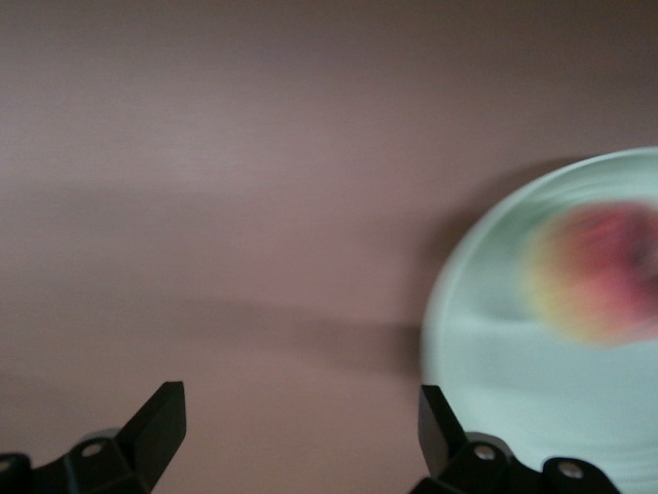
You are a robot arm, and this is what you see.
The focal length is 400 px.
The along-axis distance from the fingertips to the plate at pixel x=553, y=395 works out to 83 mm.
Along the tool axis, the peach sits beyond the tool tip by 77 mm.
Before approaching the plate, the arm must first move 154 mm right and 44 mm down.
